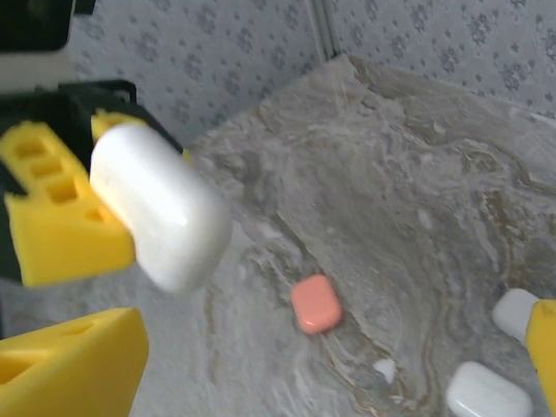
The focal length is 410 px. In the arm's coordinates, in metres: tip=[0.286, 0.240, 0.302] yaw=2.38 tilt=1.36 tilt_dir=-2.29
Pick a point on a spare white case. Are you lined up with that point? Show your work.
Spare white case: pixel (483, 393)
Where the gripper would land if lowered straight down: below the image
Offset right in the image ≈ 0.065 m
Offset up in the image ≈ 0.087 m
Image right, in the arm's axes = (cos(yaw), sin(yaw)) = (cos(2.38), sin(2.38)) = (-0.724, 0.690)
Image up, in the arm's axes = (-sin(yaw), cos(yaw)) = (-0.690, -0.724)
Move = offset right × image right + offset up × image up = 0.065 × (-0.724, 0.690) + 0.087 × (-0.690, -0.724) = (-0.107, -0.018) m
New position = tip + move = (0.286, 0.240) + (-0.107, -0.018) = (0.179, 0.222) m
Distance to move = √((-0.107)² + (-0.018)²) = 0.109 m
Lined up (within 0.02 m)? 0.109 ≥ 0.02, so no
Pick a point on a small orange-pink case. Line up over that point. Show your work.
Small orange-pink case: pixel (315, 302)
Where the gripper would land if lowered straight down: below the image
Offset right in the image ≈ -0.070 m
Offset up in the image ≈ 0.186 m
Image right, in the arm's axes = (cos(yaw), sin(yaw)) = (cos(2.38), sin(2.38)) = (-0.724, 0.690)
Image up, in the arm's axes = (-sin(yaw), cos(yaw)) = (-0.690, -0.724)
Move = offset right × image right + offset up × image up = -0.070 × (-0.724, 0.690) + 0.186 × (-0.690, -0.724) = (-0.078, -0.183) m
New position = tip + move = (0.286, 0.240) + (-0.078, -0.183) = (0.208, 0.057) m
Distance to move = √((-0.078)² + (-0.183)²) = 0.199 m
Already lined up (within 0.02 m)? 0.199 ≥ 0.02, so no
